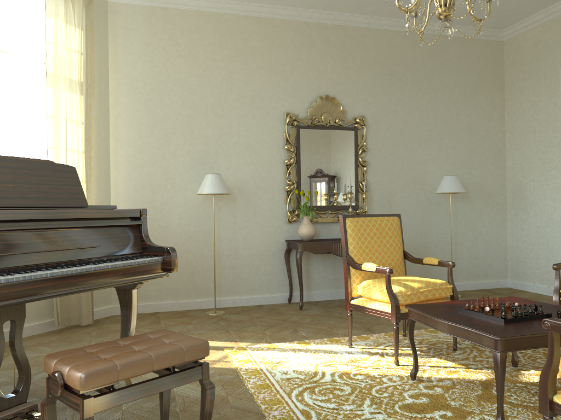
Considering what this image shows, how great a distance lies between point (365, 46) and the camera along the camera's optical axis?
247 inches

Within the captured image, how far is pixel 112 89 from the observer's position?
5413 mm

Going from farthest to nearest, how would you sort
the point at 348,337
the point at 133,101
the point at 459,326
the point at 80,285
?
the point at 133,101 → the point at 348,337 → the point at 459,326 → the point at 80,285

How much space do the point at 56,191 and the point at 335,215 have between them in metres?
3.93

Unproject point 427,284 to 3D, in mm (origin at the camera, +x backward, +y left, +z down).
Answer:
(-3668, -1111, 560)

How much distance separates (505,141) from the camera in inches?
271

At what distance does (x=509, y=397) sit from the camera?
2863 millimetres

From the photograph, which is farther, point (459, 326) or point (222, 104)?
point (222, 104)

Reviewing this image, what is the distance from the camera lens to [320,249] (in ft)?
18.1

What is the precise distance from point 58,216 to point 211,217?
3.13m

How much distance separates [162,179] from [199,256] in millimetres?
980

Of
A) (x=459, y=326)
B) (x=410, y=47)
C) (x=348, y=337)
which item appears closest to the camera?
(x=459, y=326)

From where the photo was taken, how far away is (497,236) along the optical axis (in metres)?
6.83

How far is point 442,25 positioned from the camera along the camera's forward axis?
274 centimetres

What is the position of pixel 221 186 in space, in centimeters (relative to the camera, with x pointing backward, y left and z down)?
(-530, 64, -25)

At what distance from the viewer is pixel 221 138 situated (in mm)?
5750

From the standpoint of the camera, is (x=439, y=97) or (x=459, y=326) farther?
(x=439, y=97)

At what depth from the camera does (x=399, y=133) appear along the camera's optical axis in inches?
252

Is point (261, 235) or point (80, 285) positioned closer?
point (80, 285)

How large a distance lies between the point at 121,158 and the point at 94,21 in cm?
149

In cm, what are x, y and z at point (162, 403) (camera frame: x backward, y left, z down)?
(-234, 57, 93)

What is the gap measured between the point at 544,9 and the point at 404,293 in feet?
15.4

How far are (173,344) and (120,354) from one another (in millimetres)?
224
